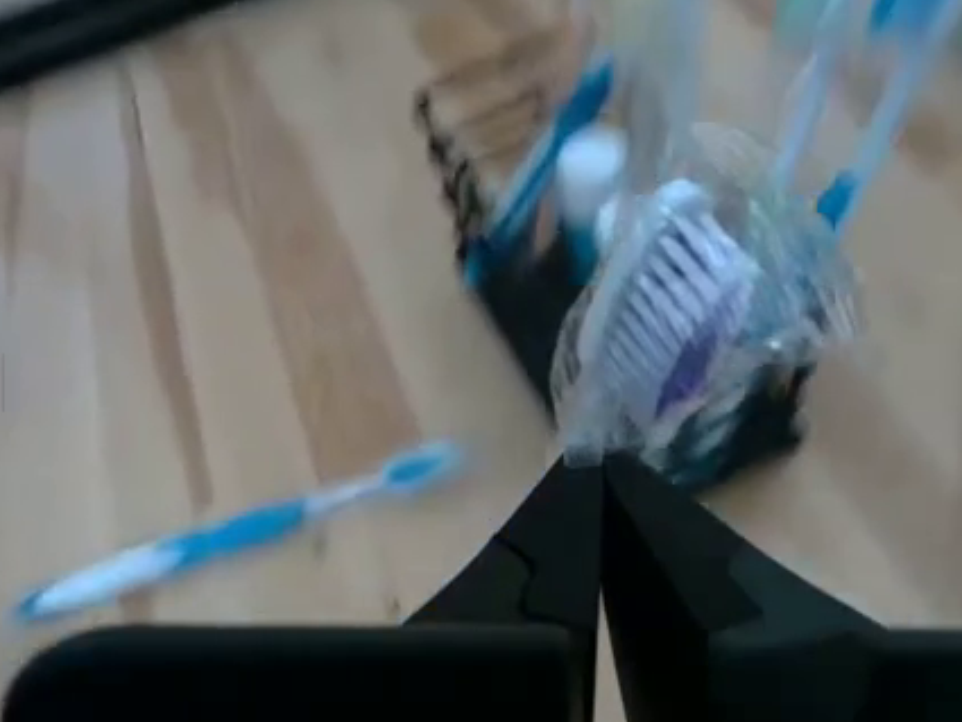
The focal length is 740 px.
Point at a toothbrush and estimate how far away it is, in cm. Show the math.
Position in the image: (419, 469)
Endpoints: (17, 611), (461, 454)
Span in the image = sqrt((461 - 17)**2 + (611 - 454)**2) = 471 px
Real span ~ 18.3 cm
Distance = focal length * real span / span in the image = 740 * 18.3 / 471 = 28.8 cm
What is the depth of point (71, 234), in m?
0.41
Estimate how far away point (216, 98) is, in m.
0.46
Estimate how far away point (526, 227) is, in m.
0.30
